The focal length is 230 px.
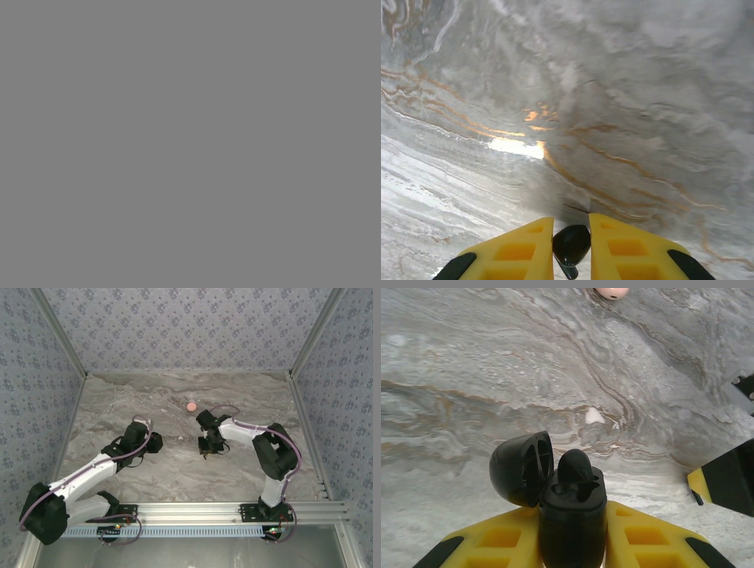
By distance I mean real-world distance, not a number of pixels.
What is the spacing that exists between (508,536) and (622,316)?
0.292 m

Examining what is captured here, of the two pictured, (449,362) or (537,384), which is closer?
(449,362)

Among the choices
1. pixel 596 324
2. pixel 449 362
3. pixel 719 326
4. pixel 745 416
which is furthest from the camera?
pixel 719 326

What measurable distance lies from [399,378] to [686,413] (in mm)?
305

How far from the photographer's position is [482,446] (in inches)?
7.33

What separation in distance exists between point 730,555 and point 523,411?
28.9 cm

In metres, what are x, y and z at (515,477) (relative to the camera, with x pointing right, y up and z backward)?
(-0.015, -0.014, -0.063)

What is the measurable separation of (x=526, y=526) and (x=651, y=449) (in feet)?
0.704

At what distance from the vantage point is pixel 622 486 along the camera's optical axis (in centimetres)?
22.9

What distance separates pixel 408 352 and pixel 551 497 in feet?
0.610

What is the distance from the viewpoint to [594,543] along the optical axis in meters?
0.064

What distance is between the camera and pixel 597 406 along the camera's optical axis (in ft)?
0.786

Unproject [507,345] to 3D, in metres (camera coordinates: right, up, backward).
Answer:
(-0.059, 0.078, -0.216)

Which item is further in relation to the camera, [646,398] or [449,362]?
[646,398]

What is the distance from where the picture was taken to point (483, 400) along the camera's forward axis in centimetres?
19.5

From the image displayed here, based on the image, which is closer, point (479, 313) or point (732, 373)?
point (479, 313)

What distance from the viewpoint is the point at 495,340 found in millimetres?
212

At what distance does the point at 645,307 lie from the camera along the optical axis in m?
0.309

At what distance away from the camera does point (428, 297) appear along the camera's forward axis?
0.645 feet

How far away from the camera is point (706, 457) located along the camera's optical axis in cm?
28.8

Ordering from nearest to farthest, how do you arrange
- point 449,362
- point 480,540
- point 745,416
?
point 480,540 < point 449,362 < point 745,416

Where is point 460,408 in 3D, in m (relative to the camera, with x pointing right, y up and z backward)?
(-0.089, 0.016, -0.186)

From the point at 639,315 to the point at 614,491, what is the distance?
229 millimetres
